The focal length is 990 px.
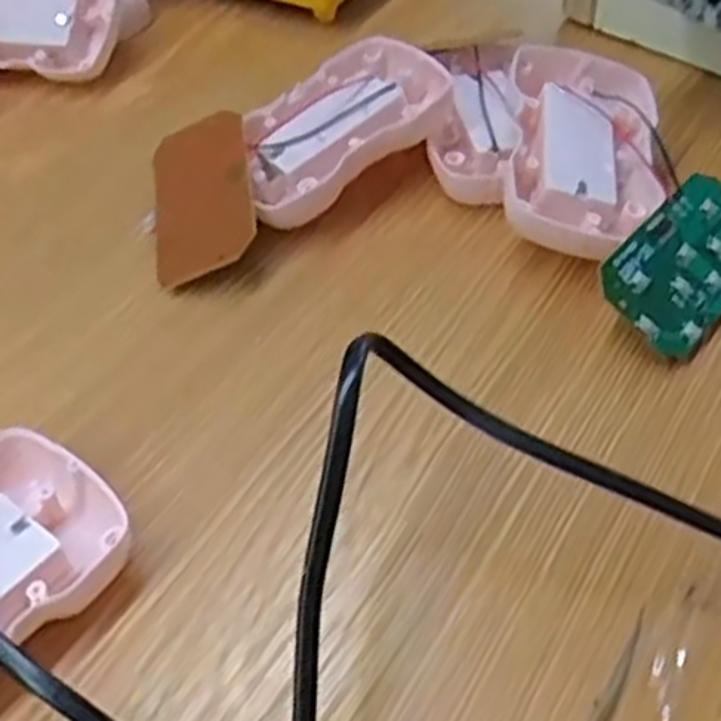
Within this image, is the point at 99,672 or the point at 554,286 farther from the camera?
the point at 554,286

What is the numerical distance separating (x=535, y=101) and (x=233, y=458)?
170 millimetres

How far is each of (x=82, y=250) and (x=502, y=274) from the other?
0.486 ft

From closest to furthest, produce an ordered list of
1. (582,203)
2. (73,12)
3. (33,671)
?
(33,671) < (582,203) < (73,12)

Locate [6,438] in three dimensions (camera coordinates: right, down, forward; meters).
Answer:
(-0.096, 0.021, 0.272)

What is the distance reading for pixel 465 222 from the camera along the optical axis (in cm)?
35.5

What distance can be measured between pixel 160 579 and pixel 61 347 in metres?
0.097

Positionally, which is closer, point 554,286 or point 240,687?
point 240,687

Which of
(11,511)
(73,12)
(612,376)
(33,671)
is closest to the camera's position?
(33,671)

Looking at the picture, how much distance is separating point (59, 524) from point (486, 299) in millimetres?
151

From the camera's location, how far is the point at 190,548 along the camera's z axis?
0.268 meters

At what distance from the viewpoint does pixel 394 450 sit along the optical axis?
285 millimetres

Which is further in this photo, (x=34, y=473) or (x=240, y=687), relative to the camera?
(x=34, y=473)

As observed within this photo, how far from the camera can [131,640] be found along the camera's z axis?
0.818 feet

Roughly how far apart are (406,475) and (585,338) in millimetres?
76

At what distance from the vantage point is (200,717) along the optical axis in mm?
236

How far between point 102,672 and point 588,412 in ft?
0.487

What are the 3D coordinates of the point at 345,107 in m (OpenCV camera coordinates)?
(-0.005, -0.093, 0.358)

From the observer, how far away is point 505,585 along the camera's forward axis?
26.0 cm

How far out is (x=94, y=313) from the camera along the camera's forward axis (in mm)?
332

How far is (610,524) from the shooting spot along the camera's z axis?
10.47 inches

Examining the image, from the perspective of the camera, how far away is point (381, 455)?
28.3 cm

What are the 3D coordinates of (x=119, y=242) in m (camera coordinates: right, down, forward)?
(-0.085, -0.042, 0.350)
